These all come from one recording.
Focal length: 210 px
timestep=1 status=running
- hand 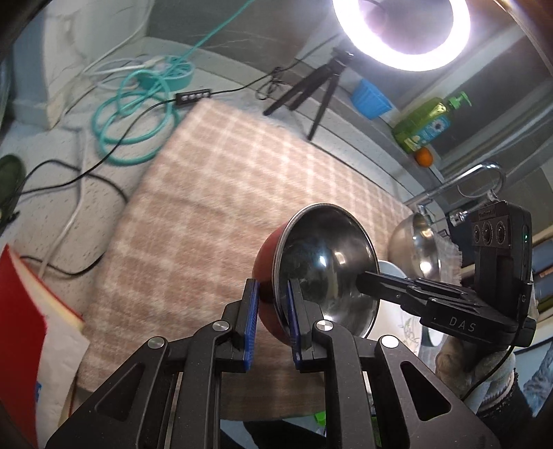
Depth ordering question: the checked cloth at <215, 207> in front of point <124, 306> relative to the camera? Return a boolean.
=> False
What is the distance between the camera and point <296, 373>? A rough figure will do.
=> Around 199 millimeters
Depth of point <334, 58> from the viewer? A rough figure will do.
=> Around 279 millimeters
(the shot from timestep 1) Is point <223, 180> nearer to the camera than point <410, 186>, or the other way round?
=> Point <223, 180>
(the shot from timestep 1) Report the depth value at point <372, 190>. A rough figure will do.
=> Around 425 millimeters
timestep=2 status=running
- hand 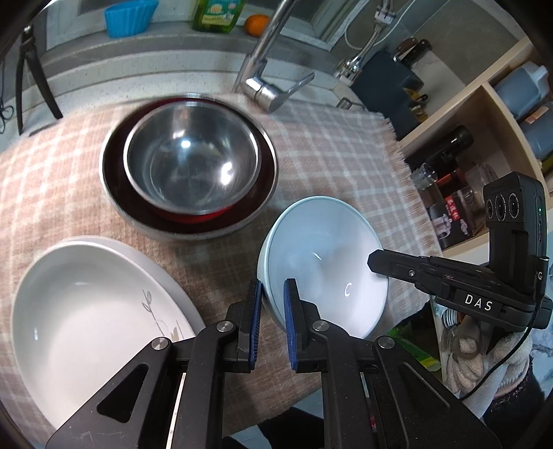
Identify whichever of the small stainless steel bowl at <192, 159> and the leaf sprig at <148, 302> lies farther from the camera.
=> The small stainless steel bowl
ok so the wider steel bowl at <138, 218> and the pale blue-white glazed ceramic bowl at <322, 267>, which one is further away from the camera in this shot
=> The pale blue-white glazed ceramic bowl
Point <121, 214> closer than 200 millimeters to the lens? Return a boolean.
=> True
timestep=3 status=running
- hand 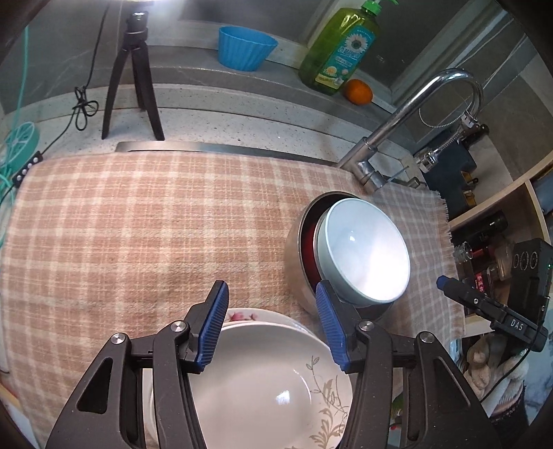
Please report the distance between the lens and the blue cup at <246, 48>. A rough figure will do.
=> Around 263 millimeters
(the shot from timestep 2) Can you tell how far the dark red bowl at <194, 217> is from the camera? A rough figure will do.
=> Around 137 millimeters
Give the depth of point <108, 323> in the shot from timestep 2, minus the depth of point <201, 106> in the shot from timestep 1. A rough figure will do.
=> -160 millimeters
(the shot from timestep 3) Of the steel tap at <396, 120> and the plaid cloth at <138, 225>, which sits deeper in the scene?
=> The steel tap
